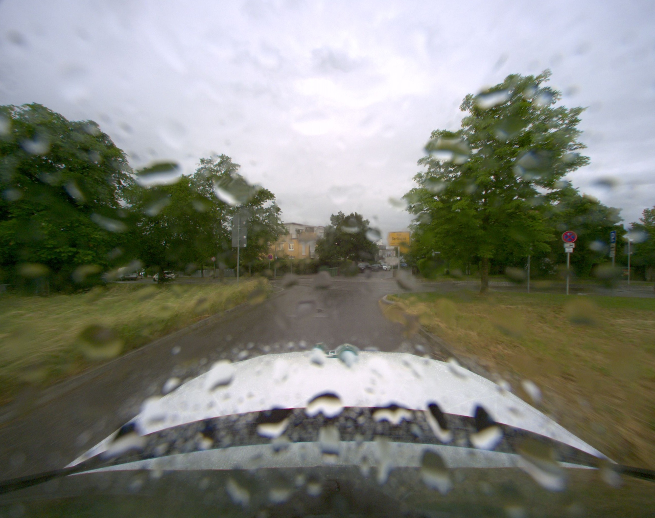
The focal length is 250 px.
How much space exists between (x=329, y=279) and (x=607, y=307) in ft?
71.1

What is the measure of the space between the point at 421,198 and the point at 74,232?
708 inches

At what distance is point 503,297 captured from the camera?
1016 centimetres

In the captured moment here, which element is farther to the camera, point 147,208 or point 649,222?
point 649,222

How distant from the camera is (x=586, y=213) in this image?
1784cm

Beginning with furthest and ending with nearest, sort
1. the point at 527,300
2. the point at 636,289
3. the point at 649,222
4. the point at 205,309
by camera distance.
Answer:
the point at 649,222
the point at 636,289
the point at 527,300
the point at 205,309

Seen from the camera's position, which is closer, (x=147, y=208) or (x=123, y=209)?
(x=123, y=209)

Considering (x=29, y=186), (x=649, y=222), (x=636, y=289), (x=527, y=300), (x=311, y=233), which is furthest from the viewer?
(x=311, y=233)

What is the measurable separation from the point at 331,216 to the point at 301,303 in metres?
29.7

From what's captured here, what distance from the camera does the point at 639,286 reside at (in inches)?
677

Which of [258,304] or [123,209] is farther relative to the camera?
[123,209]

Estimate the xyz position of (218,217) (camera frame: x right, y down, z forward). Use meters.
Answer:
(-7.23, -2.50, 15.59)

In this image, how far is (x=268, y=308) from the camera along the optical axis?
816 centimetres

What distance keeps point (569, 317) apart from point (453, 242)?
4.54 m

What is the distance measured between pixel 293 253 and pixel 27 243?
3077 cm

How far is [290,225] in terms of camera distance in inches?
1744

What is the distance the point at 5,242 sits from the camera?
1111 centimetres

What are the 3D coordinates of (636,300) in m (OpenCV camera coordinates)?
(12.39, 1.73, 9.97)

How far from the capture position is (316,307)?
26.8 ft

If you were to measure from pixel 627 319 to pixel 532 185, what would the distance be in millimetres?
5714

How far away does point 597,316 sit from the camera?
6.61 meters

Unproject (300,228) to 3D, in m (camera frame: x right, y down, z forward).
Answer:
(-5.87, -5.43, 45.80)

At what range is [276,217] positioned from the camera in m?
21.2
